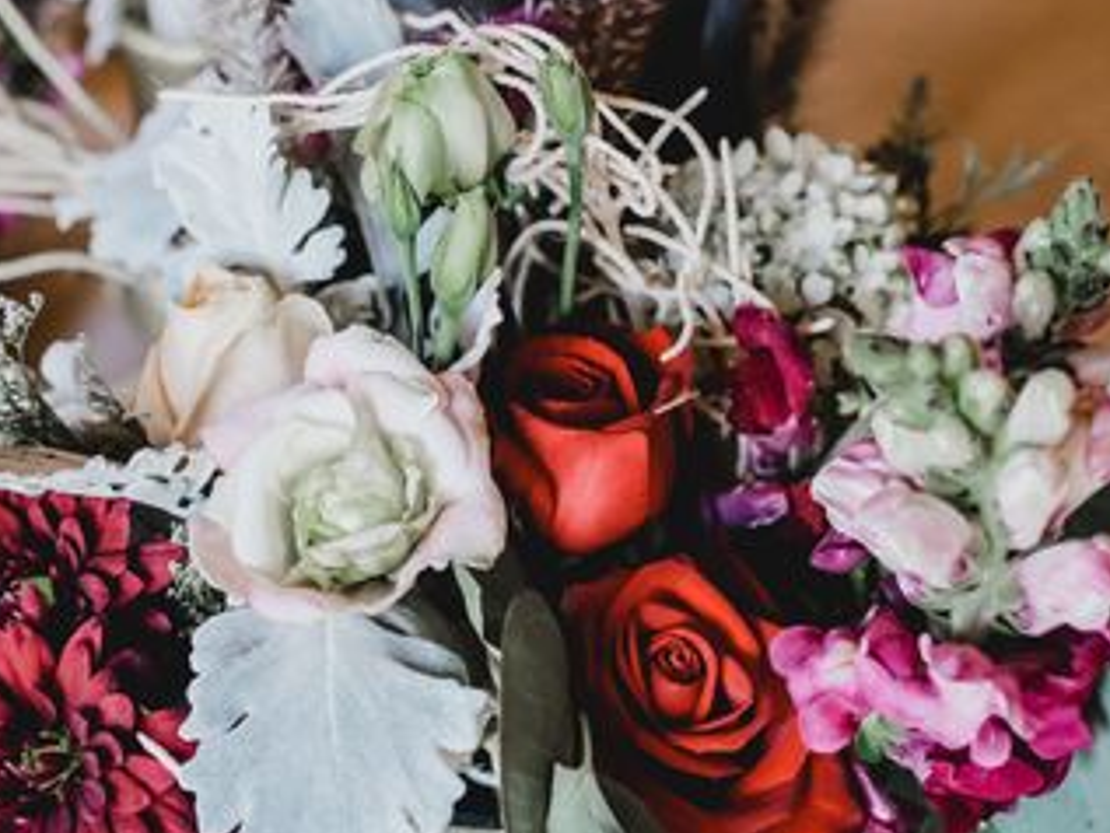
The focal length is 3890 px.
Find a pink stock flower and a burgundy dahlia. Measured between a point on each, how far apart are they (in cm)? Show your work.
Pink stock flower: at (947, 708), depth: about 69.1 cm
Burgundy dahlia: at (54, 761), depth: about 71.3 cm
Difference across the image: about 16.2 cm
Depth difference = 71.3 - 69.1 = 2.2 cm
Total distance = sqrt(difference across the image^2 + depth difference^2) = sqrt(16.2^2 + 2.2^2) = 16.3 cm
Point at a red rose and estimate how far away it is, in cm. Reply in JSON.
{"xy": [702, 722], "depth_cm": 70.7}
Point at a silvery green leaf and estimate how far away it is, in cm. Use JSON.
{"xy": [330, 754], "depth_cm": 69.9}
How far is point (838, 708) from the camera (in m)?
0.702
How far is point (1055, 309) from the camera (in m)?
0.711
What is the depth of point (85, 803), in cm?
71.2
